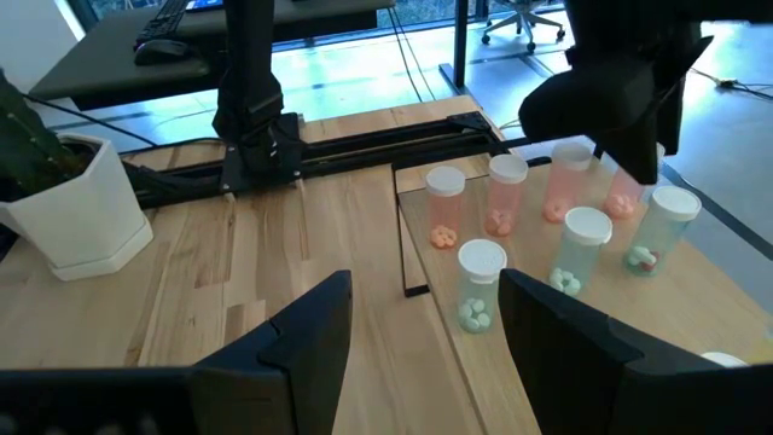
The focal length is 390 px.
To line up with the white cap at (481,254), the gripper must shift right.
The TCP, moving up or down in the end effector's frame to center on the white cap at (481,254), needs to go 3.9 centimetres down.
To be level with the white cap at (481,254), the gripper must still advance 9.9 centimetres.
